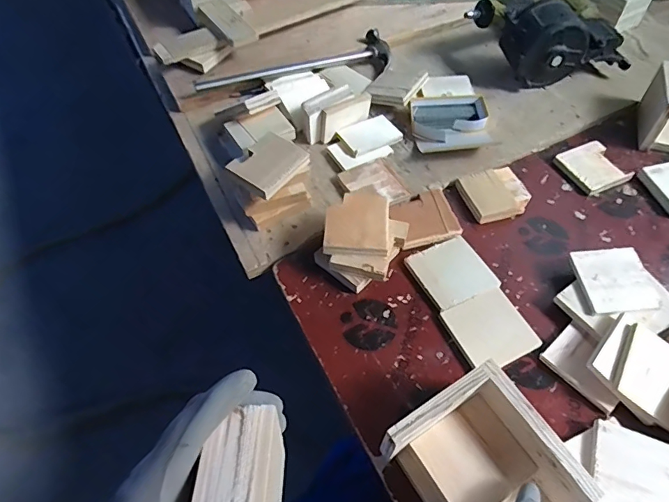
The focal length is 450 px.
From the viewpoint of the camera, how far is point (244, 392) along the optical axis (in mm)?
299

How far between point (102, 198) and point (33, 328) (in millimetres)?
448

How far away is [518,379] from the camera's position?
0.517 m

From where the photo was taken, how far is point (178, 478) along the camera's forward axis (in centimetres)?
28.4

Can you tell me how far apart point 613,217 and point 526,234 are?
0.139m

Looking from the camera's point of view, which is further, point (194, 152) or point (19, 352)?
point (19, 352)

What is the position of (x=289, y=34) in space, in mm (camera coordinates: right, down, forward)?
(-82, -403, 846)

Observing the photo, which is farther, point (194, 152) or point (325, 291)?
point (194, 152)

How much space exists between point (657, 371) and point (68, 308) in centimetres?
129.8

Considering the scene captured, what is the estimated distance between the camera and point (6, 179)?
1.427 metres

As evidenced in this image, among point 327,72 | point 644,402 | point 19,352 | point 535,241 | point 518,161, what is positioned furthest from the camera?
point 19,352

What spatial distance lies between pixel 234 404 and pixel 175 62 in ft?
2.235

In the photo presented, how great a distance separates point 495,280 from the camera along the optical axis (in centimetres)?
58.0

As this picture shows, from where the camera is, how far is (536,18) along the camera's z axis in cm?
72.5

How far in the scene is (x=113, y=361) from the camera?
1.195m

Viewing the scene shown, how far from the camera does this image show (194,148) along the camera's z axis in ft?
2.432

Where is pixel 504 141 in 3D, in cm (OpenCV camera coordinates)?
(28.1, -18.1, 72.7)

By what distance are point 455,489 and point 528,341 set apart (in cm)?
20.3

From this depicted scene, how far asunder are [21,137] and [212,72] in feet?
3.110

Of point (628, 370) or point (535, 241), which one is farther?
point (535, 241)

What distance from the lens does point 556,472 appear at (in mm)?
396

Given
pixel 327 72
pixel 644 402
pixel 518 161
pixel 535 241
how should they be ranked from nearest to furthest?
pixel 644 402
pixel 535 241
pixel 518 161
pixel 327 72

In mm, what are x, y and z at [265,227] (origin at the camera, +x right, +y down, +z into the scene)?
(-96, -33, 645)
